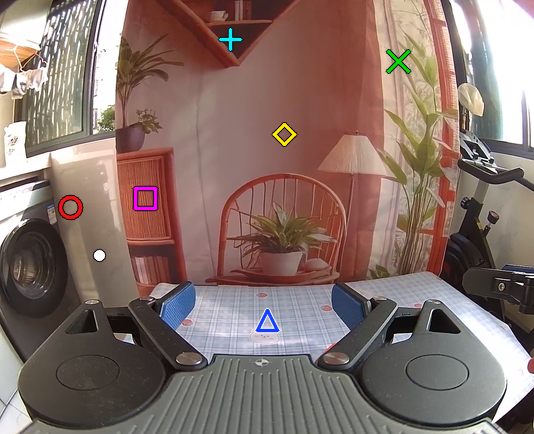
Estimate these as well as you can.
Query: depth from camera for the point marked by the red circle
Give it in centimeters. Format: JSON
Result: {"estimate_cm": 108}
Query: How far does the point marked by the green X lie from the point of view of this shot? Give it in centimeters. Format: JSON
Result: {"estimate_cm": 63}
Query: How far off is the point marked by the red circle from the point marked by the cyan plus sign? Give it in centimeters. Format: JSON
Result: {"estimate_cm": 117}
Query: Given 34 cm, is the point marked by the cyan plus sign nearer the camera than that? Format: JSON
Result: {"estimate": false}
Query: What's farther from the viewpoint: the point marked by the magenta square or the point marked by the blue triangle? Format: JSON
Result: {"estimate": "point marked by the magenta square"}
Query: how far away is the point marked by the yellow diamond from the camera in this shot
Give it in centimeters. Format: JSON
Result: {"estimate_cm": 70}
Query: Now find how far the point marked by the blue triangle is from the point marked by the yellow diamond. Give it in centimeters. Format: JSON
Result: {"estimate_cm": 52}
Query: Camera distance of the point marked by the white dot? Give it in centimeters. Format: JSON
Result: {"estimate_cm": 118}
